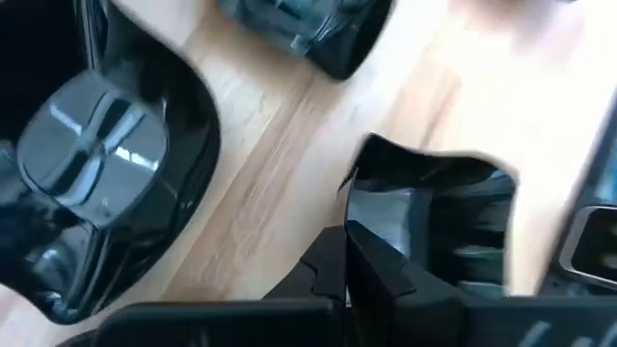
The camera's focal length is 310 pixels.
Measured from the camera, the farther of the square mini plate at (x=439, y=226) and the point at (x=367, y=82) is the point at (x=367, y=82).
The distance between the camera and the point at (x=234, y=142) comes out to 0.142 m.
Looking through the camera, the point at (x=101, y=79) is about 0.106 m away.
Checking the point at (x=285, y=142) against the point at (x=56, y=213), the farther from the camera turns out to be the point at (x=285, y=142).
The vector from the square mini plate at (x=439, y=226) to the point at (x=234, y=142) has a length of 0.099 m.
